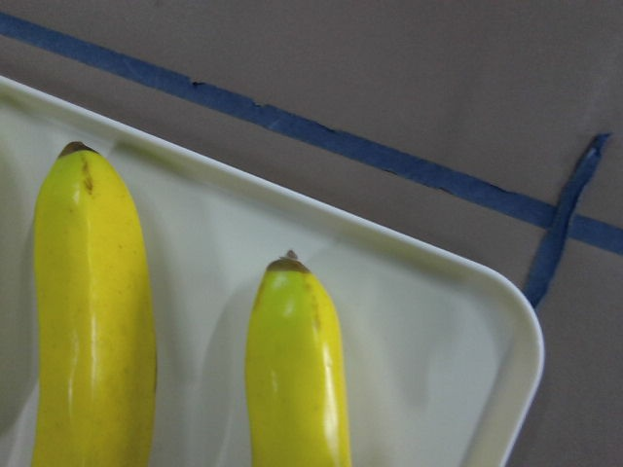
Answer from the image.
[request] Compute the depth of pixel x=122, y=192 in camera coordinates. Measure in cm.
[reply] 18.3 centimetres
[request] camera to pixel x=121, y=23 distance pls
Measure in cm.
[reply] 22.0 centimetres
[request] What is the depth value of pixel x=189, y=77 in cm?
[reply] 21.5 centimetres
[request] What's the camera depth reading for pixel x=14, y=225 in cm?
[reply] 21.8 centimetres
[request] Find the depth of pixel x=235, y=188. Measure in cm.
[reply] 20.7 centimetres
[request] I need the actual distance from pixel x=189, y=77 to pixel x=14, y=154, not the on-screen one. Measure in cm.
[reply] 9.4 centimetres
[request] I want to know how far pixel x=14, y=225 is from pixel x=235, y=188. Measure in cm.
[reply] 11.1 centimetres
